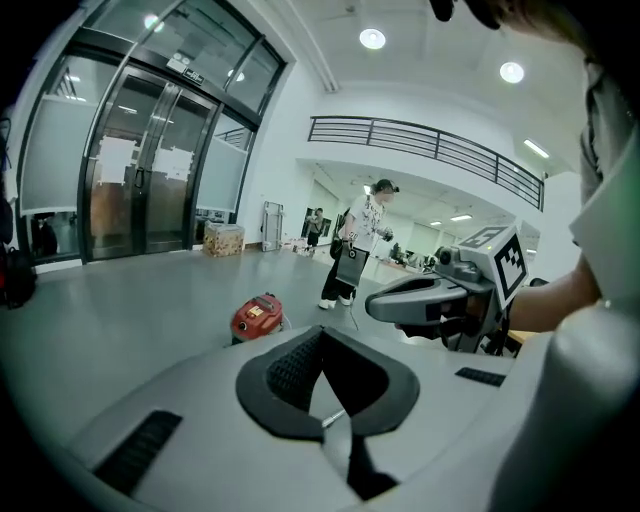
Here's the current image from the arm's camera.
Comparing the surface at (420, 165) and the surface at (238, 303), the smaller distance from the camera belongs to the surface at (238, 303).
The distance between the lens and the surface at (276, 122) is two hundred fifty-one centimetres.
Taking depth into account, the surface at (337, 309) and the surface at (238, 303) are one hundred thirteen centimetres apart.
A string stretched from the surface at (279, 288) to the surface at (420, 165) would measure three hundred fifty-nine centimetres.
